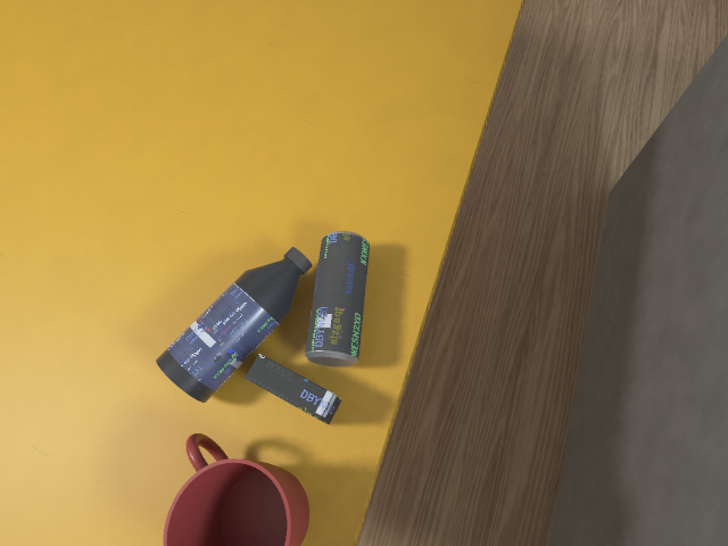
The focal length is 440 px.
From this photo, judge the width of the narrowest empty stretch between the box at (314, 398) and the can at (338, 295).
2 cm
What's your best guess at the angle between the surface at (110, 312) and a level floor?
0 deg
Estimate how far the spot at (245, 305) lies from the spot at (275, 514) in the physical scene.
19 cm
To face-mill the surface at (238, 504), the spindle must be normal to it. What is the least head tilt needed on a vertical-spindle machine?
0 deg
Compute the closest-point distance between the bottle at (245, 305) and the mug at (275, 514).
3 cm
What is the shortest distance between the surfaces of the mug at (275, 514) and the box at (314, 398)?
5 cm
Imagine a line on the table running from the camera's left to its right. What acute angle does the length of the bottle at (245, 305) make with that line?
49 deg
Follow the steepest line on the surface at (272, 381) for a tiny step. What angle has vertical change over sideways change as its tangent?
0 deg
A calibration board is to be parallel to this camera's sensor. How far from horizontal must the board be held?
24 deg
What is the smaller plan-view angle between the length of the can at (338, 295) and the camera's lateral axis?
85 deg
